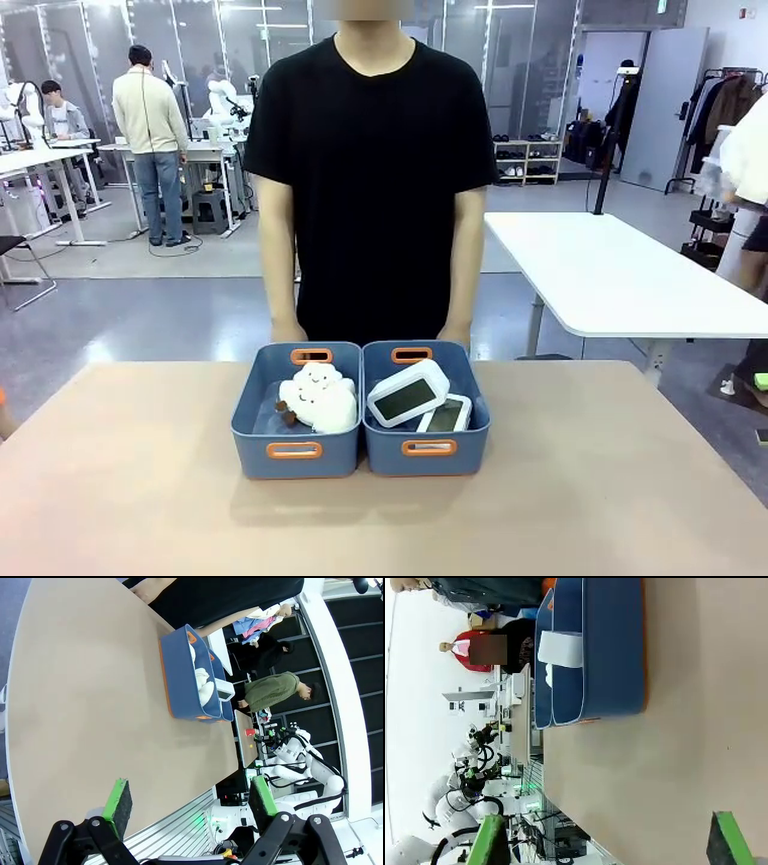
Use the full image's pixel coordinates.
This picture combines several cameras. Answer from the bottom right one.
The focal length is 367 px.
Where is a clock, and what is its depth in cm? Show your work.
Position in the image: (559, 648)
Endpoints: (559, 665), (562, 633)
Apparent span = √((562 - 559)² + (665 - 633)²) = 32 px
Physical span ≈ 5.0 cm
Distance = focal length · physical span / apparent span = 367 · 5.0 / 32 = 57.3 cm
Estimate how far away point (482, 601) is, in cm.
210.6
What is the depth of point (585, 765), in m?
0.80
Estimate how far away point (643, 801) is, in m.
0.53
